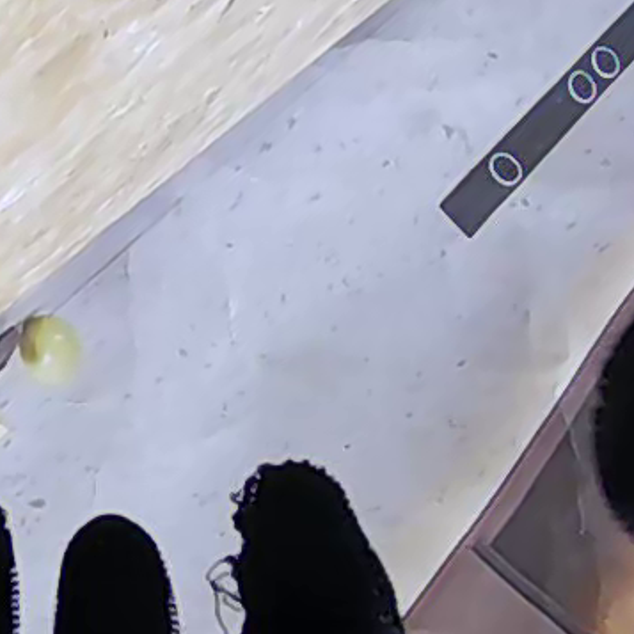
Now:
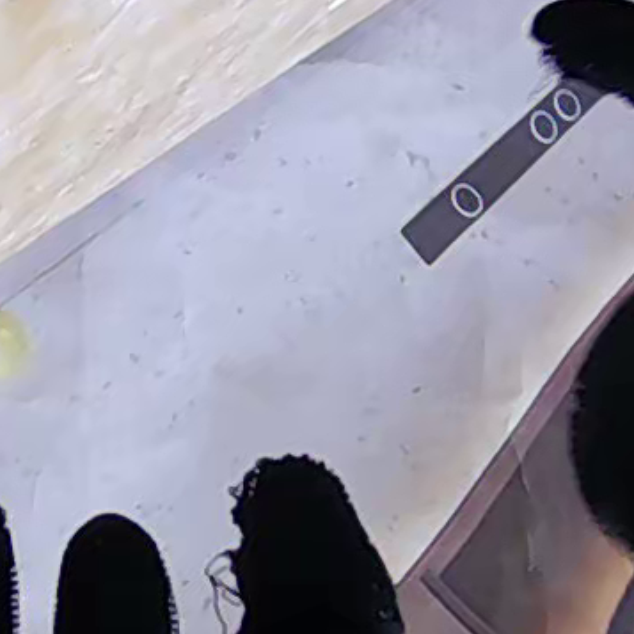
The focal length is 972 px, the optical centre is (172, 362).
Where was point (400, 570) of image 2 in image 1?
[447, 546]
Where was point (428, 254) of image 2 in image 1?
[468, 227]
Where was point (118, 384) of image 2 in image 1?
[169, 378]
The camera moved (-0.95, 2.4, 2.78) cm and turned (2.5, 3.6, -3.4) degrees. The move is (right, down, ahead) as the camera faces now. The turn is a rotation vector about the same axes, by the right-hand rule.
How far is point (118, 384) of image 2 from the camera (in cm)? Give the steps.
Same point in image 1: (169, 378)
Lens distortion: small
Corrected for the turn = (169, 378) rotated by (-2.5, -3.6, 3.4) degrees = (106, 419)
Disparity in y = 419 − 384 = 35 px
Pixels from centre = 419 − 362 = 57 px
Depth = (focal length × move down − pixels from centre × move ahead) / disparity = (972 × 2.4 − 57 × 2.78) / 35 = (2332.8 − 158.46) / 35 = 2174.34 / 35 = 62.1 cm
